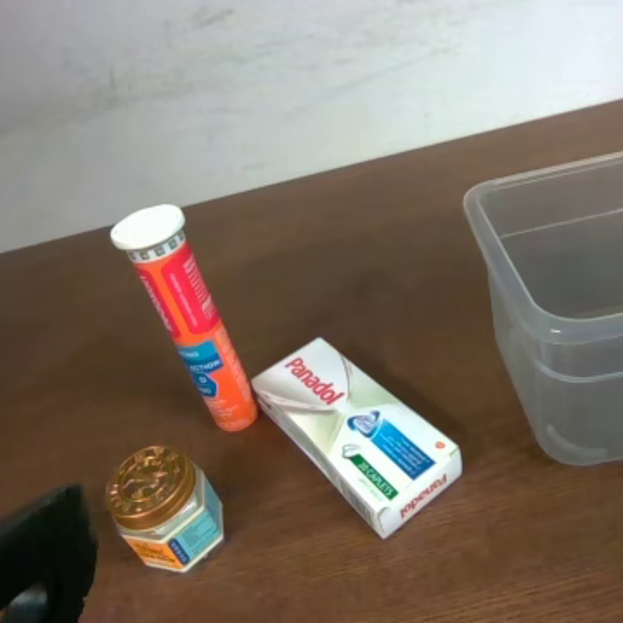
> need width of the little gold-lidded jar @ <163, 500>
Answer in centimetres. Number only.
5.6
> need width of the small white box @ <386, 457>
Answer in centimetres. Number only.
5.1
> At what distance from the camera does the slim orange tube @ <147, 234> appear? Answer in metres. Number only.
0.255
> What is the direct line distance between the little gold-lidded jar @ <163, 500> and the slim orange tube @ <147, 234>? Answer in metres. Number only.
0.118
